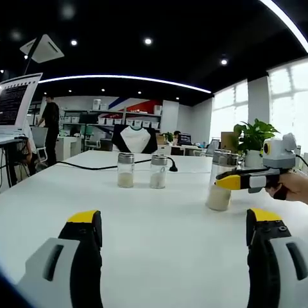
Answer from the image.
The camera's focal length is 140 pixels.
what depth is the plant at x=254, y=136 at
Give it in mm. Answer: 703
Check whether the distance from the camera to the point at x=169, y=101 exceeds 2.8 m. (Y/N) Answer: Y
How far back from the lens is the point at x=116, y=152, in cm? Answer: 104.5
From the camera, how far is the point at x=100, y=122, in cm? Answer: 495.9
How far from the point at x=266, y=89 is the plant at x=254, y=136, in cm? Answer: 233.6
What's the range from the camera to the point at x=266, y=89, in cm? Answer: 182.9
